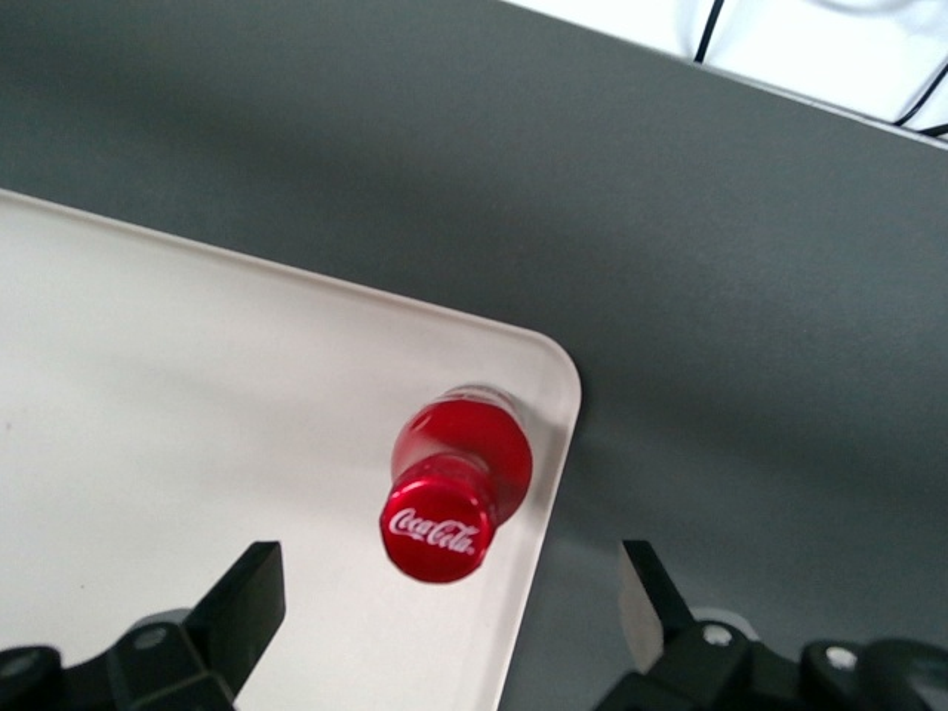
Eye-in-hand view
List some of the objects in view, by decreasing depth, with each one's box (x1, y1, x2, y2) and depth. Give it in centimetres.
white tray: [0, 191, 579, 711], 31.9 cm
red Coca-Cola bottle: [381, 385, 532, 582], 18.6 cm

